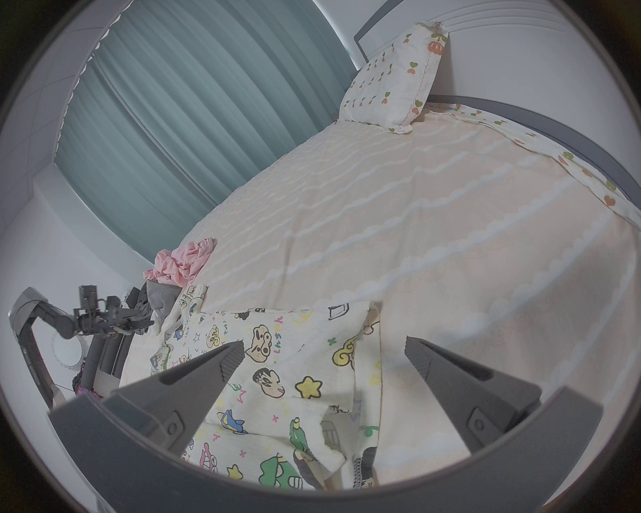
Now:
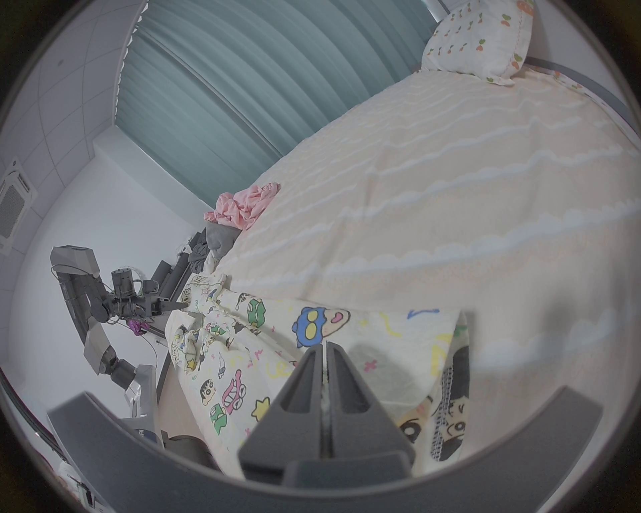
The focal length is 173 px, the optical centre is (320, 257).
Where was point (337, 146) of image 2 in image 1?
[264, 202]
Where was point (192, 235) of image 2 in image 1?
[129, 291]
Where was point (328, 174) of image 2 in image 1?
[256, 233]
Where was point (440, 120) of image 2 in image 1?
[344, 179]
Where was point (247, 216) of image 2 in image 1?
[187, 274]
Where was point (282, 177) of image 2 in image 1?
[217, 231]
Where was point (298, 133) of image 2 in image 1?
[230, 180]
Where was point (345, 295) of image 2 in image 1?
[277, 340]
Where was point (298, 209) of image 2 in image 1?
[234, 268]
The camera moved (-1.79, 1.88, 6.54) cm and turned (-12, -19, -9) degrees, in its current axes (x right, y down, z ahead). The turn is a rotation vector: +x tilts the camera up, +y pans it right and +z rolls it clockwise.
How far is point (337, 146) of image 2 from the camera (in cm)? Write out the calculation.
In image 1: (264, 202)
Lens distortion: too large to triangulate
Estimated depth: about 46.2 cm
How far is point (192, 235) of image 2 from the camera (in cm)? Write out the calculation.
In image 1: (129, 291)
Lens distortion: too large to triangulate
Estimated depth: about 224.8 cm
